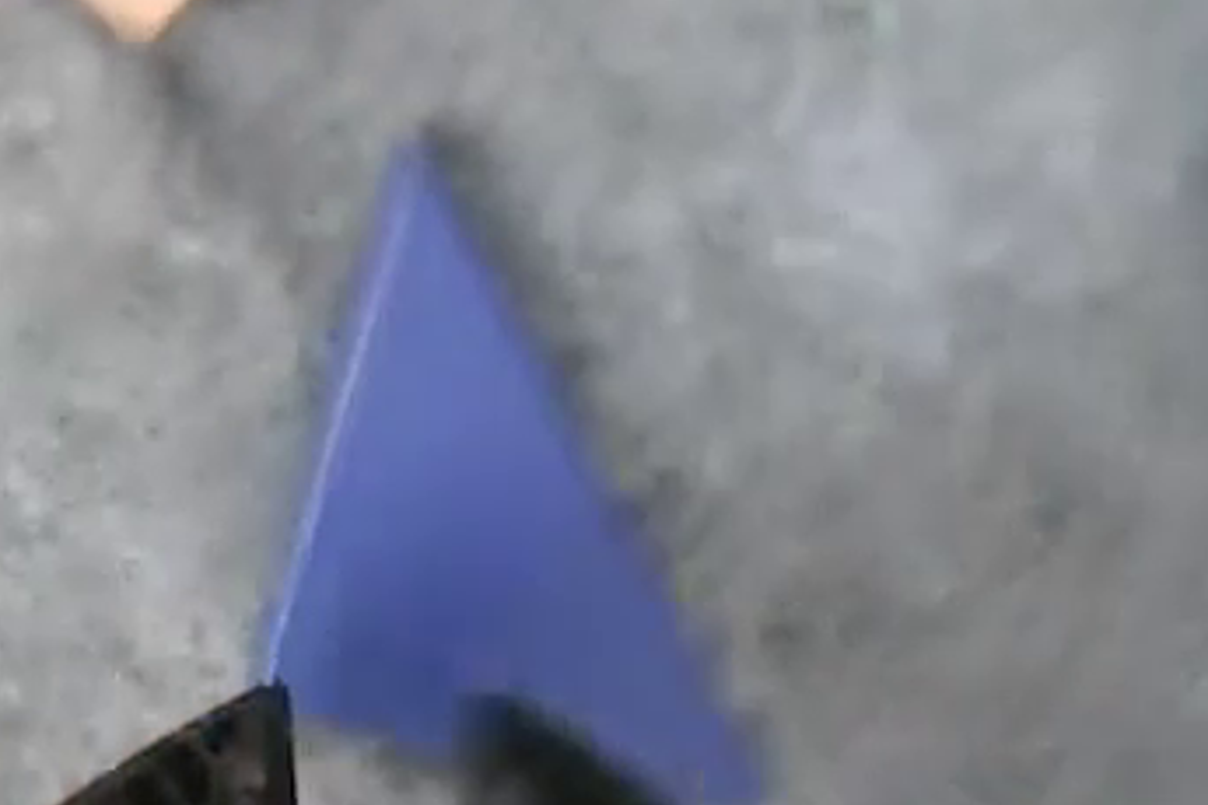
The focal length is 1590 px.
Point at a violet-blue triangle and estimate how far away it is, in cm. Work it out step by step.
Position in the image: (467, 530)
Endpoints: (269, 641), (591, 469)
Span in the image = √((591 - 269)² + (641 - 469)²) = 365 px
Real span ≈ 3.0 cm
Depth = focal length · real span / span in the image = 1590 · 3.0 / 365 = 13.1 cm
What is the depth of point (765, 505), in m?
0.136
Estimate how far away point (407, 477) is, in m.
0.126
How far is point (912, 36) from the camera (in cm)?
12.0
